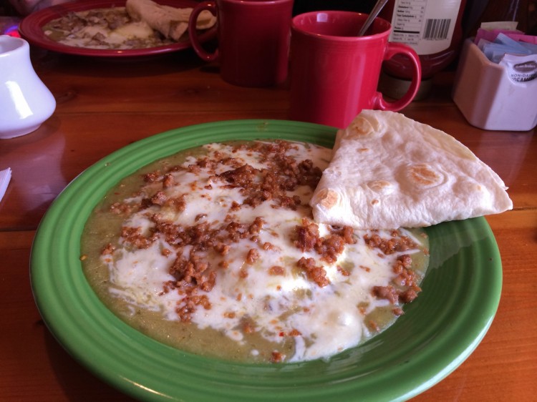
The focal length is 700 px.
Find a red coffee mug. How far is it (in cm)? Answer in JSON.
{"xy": [341, 66], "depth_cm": 58.6}
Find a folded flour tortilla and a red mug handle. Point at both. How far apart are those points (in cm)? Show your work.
Folded flour tortilla: at (403, 177), depth ≈ 49.1 cm
Red mug handle: at (413, 84), depth ≈ 61.3 cm
Gap across the image ≈ 9.2 cm
Depth gap = 61.3 − 49.1 = 12.2 cm
Total distance = √(gap across the image² + depth gap²) = √(9.2² + 12.2²) = 15.3 cm
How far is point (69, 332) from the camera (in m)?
0.39
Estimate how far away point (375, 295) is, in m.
0.43
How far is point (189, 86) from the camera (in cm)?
73.6
